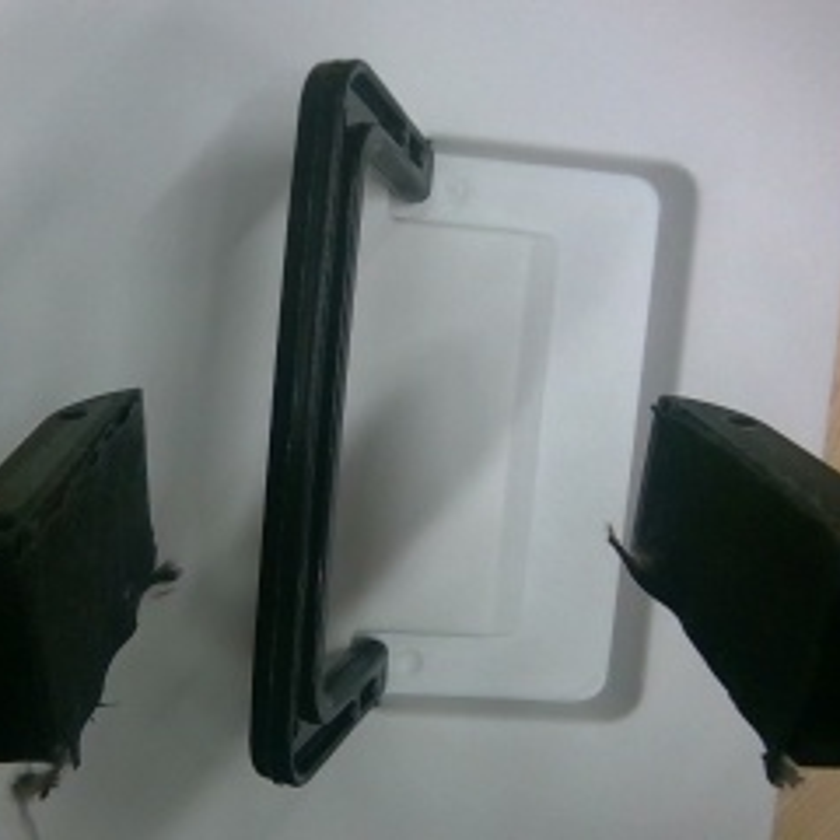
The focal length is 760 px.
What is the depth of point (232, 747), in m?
0.153
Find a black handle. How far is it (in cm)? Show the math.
Position in the image: (313, 435)
Endpoints: (306, 783), (371, 72)
Size in pixels = √((371 - 306)² + (783 - 72)²) = 714 px
True size ≈ 10.3 cm
Distance from the camera = focal length × true size / size in pixels = 760 × 10.3 / 714 = 11.0 cm
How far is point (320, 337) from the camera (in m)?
0.100
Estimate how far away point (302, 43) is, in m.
0.145
